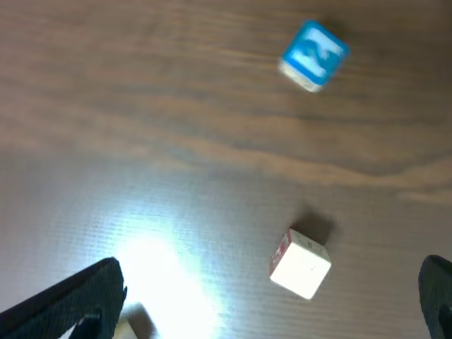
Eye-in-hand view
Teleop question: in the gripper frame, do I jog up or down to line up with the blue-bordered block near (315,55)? You'd move up.
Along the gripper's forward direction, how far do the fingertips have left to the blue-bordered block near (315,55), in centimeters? 12.2cm in the pointing direction.
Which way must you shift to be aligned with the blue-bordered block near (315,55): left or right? Right!
